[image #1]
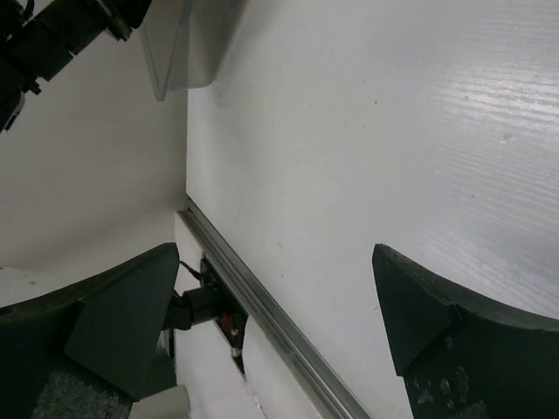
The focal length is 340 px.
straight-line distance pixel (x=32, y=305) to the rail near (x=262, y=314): 46.6 cm.
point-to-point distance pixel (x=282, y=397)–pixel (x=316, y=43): 44.6 cm.
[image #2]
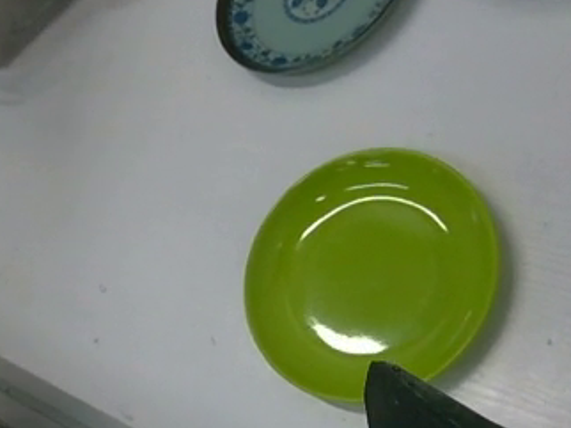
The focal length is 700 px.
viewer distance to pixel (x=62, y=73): 63.5 cm.
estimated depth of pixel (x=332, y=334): 41.3 cm.
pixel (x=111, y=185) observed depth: 55.3 cm.
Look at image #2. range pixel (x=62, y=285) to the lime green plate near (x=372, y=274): 26.0 cm.
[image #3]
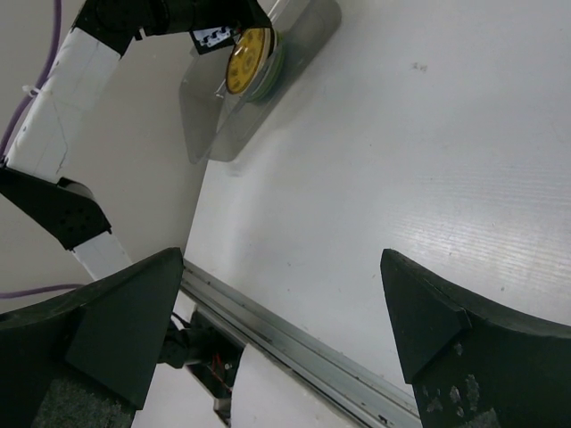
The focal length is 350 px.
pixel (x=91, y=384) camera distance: 8.4 cm.
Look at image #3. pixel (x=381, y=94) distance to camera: 48.9 cm.
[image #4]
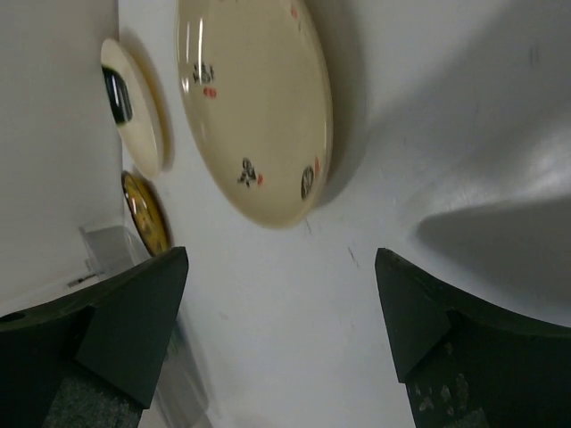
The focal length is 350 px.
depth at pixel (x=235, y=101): 22.4 cm.
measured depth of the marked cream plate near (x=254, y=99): 20.7 cm.
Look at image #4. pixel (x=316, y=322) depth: 24.6 cm.
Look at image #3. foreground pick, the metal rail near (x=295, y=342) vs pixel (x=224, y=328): The metal rail near (x=295, y=342).
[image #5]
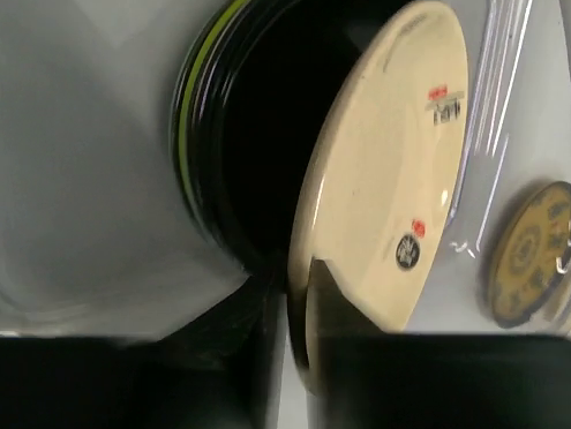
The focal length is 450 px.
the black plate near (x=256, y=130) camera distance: 18.5 cm.
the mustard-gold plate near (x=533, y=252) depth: 43.5 cm.
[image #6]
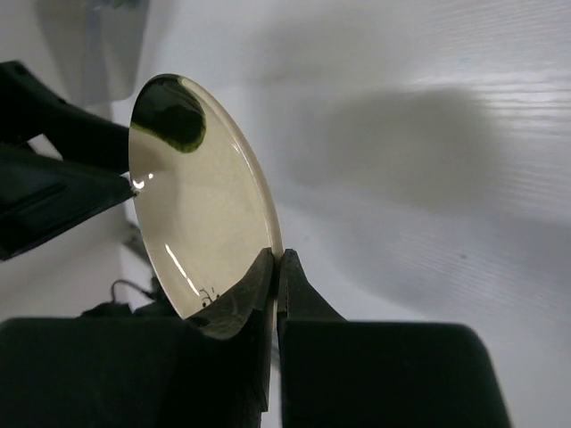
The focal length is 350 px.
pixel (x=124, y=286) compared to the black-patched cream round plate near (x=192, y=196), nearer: The black-patched cream round plate near (x=192, y=196).
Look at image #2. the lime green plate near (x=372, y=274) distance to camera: 41.5 cm.
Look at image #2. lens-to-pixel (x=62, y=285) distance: 53.9 cm.
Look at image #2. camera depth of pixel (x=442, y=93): 44.4 cm.
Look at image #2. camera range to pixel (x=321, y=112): 48.0 cm.
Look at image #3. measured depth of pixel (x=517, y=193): 33.3 cm.
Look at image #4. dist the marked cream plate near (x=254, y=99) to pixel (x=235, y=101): 2.2 cm.
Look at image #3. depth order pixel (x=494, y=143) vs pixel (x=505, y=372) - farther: Pixel (x=494, y=143).
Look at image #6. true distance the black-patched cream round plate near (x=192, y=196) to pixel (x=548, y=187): 19.7 cm.
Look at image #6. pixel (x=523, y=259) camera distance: 20.0 cm.
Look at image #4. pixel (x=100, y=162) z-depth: 56.4 cm.
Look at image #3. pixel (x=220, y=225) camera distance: 75.8 cm.
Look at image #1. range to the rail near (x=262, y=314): 52.4 cm.
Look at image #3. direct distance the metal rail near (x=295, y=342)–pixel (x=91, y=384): 46.6 cm.
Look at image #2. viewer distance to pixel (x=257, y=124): 50.3 cm.
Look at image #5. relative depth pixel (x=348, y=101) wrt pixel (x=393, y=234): -6.8 cm.
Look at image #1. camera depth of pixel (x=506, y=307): 8.0 cm.
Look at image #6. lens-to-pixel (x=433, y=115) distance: 22.3 cm.
